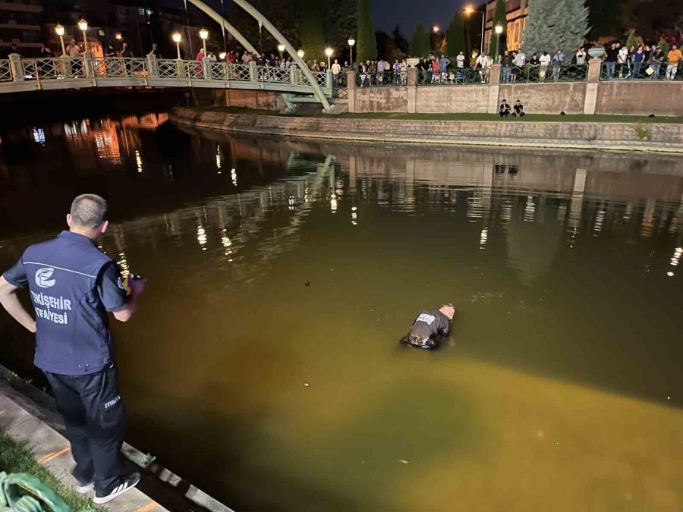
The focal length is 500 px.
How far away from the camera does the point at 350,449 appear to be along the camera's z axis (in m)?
4.83

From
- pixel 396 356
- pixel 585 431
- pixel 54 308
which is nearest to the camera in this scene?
pixel 54 308

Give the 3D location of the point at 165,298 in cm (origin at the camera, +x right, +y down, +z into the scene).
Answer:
(-286, 69, 817)

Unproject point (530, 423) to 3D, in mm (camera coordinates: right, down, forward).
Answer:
(1941, 1720, 5145)

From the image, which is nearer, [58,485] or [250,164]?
[58,485]

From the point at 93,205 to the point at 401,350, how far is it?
4453mm

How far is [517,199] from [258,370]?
10415 millimetres

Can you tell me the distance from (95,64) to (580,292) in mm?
23531

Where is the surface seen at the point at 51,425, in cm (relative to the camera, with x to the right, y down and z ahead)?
(-235, 138, 408)

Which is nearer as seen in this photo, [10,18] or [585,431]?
[585,431]

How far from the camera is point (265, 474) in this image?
4547mm

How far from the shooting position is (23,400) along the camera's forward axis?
175 inches

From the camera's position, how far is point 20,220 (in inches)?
507

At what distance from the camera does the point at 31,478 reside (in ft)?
7.98

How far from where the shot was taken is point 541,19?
26406 mm

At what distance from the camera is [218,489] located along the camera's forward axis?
439 centimetres

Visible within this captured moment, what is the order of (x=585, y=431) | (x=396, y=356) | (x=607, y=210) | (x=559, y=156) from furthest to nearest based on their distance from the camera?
1. (x=559, y=156)
2. (x=607, y=210)
3. (x=396, y=356)
4. (x=585, y=431)

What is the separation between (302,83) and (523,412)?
2825cm

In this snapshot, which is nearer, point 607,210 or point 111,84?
point 607,210

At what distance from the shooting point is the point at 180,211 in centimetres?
1359

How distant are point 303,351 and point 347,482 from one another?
7.58ft

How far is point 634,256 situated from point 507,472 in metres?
7.00

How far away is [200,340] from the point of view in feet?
22.5
